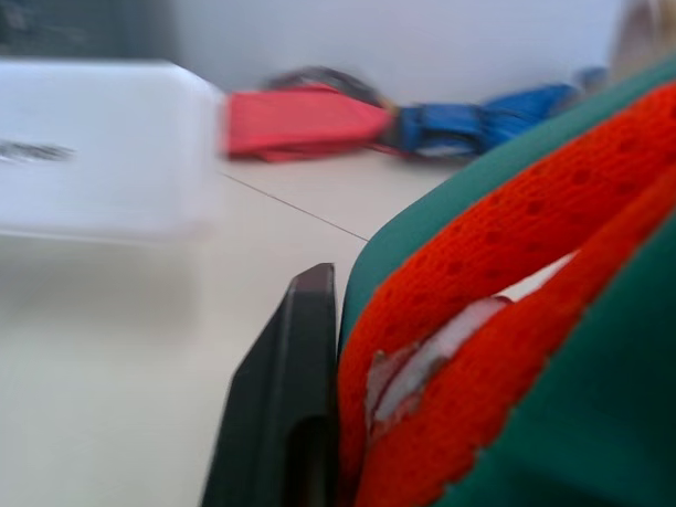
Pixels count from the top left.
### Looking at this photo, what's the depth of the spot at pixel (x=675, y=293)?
1.9 in from the camera.

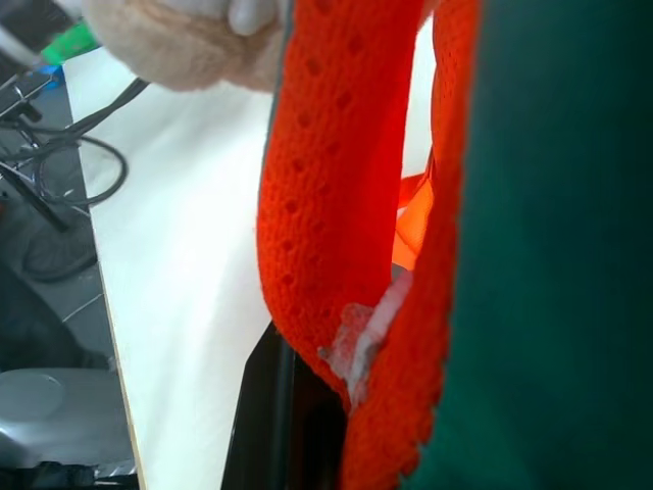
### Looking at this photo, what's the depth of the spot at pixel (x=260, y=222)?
2.4 in from the camera.

